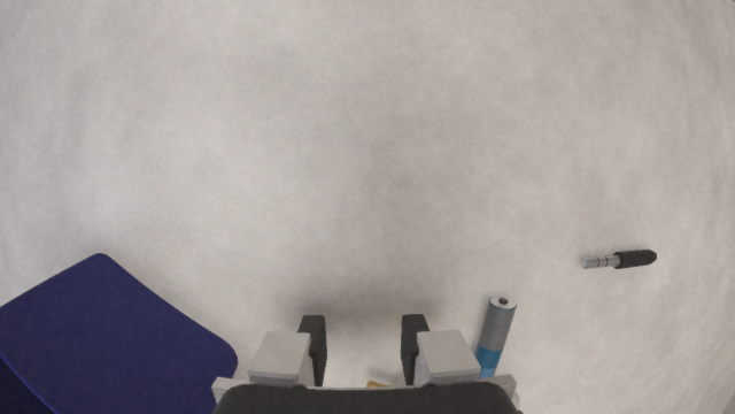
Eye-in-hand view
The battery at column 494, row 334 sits 6 centimeters from the gripper's fingertips.
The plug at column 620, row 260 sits 15 centimeters from the gripper's fingertips.
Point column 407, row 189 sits 6 centimeters from the gripper's fingertips.
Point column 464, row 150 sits 9 centimeters from the gripper's fingertips.
